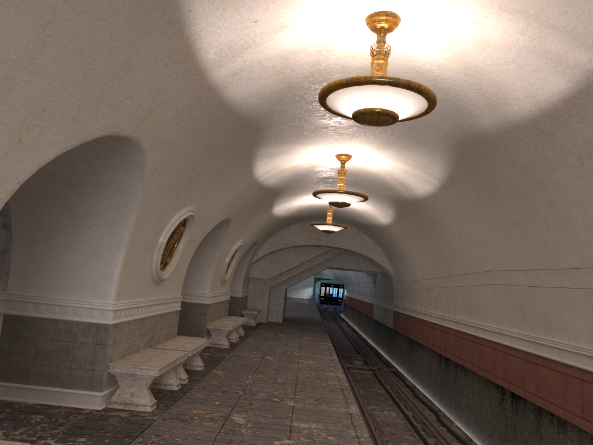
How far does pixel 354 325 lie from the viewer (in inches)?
1351

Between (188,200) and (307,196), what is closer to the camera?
(188,200)

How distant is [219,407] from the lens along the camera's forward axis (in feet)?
21.5

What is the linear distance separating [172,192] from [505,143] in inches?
163

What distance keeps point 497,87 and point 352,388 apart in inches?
384

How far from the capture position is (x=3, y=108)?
3104 millimetres

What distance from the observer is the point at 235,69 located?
495 cm

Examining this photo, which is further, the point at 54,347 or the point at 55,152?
the point at 54,347

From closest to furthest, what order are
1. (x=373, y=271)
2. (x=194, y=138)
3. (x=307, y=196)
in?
(x=194, y=138) → (x=307, y=196) → (x=373, y=271)

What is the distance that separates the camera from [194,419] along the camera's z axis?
590cm

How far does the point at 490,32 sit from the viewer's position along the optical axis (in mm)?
4311

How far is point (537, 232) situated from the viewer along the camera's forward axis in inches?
265

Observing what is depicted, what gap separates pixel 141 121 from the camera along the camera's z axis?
469 centimetres

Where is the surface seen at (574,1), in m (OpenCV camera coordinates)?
(1.92, -1.53, 3.56)

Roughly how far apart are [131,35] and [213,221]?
246 inches

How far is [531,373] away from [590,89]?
4.62 m

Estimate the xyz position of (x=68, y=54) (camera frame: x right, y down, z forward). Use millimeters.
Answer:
(-1455, -1074, 3278)

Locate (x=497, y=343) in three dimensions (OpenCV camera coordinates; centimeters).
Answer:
(342, 206, 876)

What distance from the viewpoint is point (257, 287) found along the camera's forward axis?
2017 cm

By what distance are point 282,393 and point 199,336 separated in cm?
471

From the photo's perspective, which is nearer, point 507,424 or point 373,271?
point 507,424

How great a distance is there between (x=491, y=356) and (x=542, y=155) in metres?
4.66

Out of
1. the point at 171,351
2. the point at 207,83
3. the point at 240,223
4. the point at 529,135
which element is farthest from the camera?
the point at 240,223
